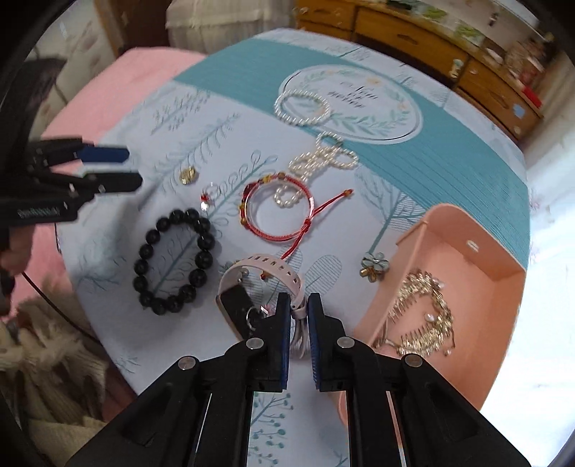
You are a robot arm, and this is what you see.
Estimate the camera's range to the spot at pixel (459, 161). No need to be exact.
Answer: approx. 21 centimetres
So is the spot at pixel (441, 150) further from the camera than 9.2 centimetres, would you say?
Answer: yes
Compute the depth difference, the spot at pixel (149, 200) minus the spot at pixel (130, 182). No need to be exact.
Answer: approx. 6 centimetres
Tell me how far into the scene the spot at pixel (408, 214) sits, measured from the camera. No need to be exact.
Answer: approx. 19 centimetres
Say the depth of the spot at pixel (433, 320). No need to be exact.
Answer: approx. 15 centimetres
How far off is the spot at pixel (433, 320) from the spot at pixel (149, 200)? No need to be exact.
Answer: approx. 30 centimetres
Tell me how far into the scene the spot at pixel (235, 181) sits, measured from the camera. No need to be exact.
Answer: approx. 20 centimetres
